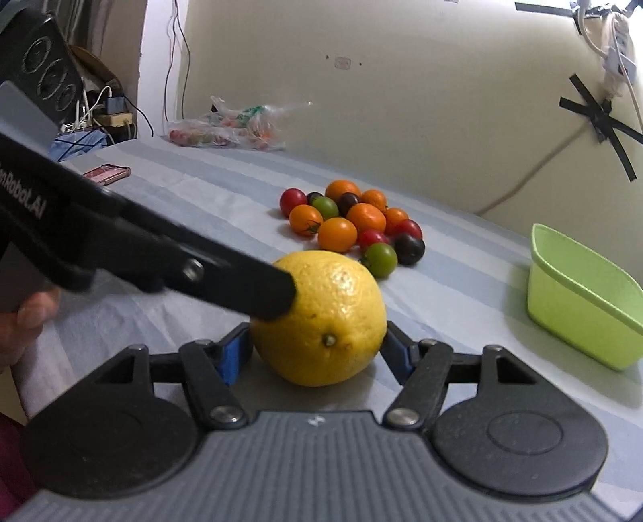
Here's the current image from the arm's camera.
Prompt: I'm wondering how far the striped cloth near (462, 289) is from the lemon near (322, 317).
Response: ~18.2 centimeters.

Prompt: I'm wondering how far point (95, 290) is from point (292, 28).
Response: ~65.0 centimeters.

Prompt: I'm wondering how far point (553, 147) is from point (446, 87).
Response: ~21.5 centimeters.

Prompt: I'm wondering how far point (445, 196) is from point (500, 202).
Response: ~10.6 centimeters.

